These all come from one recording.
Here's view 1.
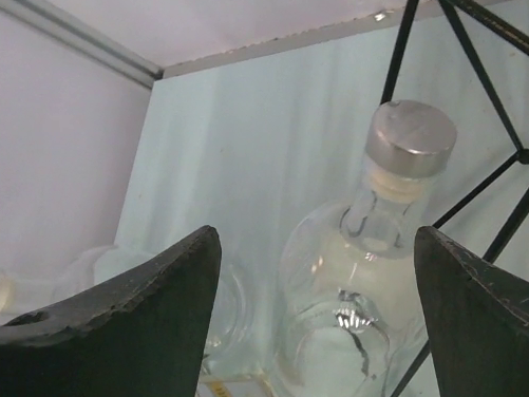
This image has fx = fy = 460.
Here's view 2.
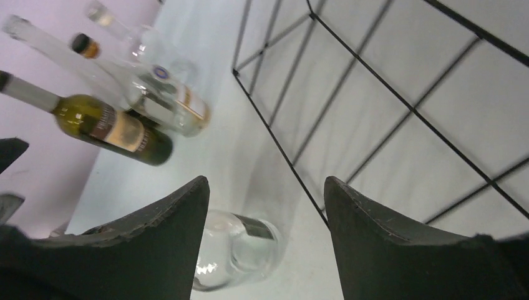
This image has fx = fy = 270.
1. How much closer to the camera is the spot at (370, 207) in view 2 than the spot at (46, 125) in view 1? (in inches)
20.1 inches.
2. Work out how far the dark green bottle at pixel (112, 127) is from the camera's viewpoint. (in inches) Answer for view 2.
17.6 inches.
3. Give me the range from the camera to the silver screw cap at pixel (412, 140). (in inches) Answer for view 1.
6.4 inches.
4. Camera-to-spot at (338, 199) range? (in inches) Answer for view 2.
4.6 inches.
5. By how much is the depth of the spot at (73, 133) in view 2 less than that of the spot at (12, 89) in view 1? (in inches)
6.2 inches.
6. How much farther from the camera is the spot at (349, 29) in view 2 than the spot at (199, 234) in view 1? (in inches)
13.7 inches.
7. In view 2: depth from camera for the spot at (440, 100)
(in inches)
15.0 inches.
